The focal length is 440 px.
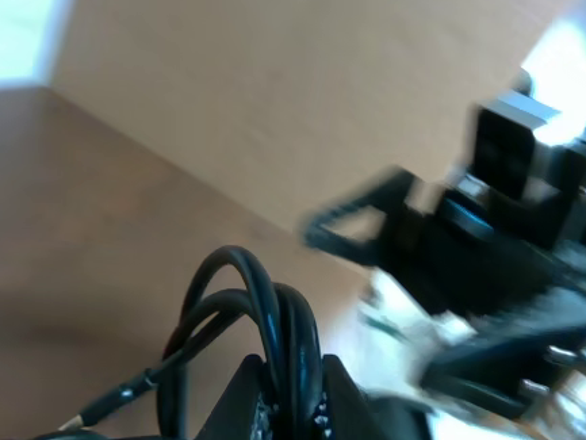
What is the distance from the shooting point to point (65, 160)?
724 mm

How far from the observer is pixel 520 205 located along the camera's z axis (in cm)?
21.8

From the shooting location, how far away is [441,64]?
0.785 metres

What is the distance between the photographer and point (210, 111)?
34.32 inches

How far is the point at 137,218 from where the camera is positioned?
69.9 cm

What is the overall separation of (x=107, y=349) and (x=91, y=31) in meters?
0.660

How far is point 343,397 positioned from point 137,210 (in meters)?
0.697

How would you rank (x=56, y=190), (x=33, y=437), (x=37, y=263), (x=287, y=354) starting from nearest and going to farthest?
1. (x=287, y=354)
2. (x=33, y=437)
3. (x=37, y=263)
4. (x=56, y=190)

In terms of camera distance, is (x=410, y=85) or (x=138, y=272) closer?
(x=138, y=272)

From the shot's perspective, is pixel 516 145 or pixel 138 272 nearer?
pixel 516 145

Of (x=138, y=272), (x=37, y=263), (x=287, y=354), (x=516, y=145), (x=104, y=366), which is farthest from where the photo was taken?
(x=138, y=272)

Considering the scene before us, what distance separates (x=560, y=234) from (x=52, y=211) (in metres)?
0.607

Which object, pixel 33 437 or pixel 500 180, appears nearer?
pixel 500 180

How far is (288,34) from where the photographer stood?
80.1 cm

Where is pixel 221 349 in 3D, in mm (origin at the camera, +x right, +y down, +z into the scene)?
(-91, 166, 562)

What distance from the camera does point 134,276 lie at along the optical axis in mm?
589

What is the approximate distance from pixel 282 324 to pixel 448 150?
819mm

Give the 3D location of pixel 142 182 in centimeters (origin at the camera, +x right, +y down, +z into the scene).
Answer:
(-27.1, -6.8, 79.6)

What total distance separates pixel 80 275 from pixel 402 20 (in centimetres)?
65.7

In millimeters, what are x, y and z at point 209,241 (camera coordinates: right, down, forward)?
(-143, 37, 752)

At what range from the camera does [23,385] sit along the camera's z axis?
398 millimetres

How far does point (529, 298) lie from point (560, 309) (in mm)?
28

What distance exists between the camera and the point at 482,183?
242 millimetres
